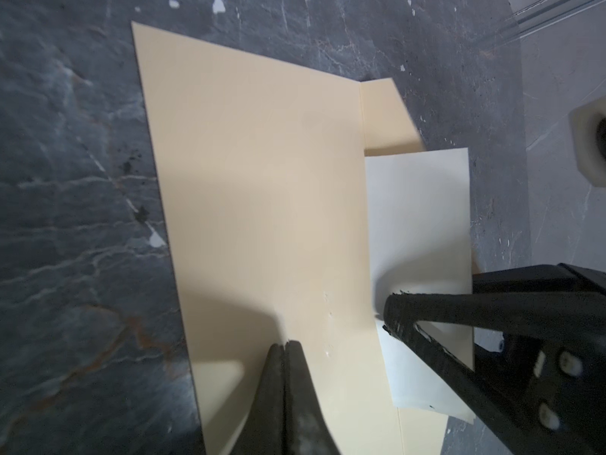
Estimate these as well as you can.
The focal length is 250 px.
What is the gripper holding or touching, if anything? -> It seems to be touching a white piece of paper.
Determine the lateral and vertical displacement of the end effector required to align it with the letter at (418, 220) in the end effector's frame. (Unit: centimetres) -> 7.1 to the right and 2.6 up
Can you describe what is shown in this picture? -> A black gripper reaches over a cream-coloured paper or folder and a smaller white piece of paper on a dark, marble-patterned surface.
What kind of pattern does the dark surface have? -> It has a marble-like pattern with pale and brownish veins.
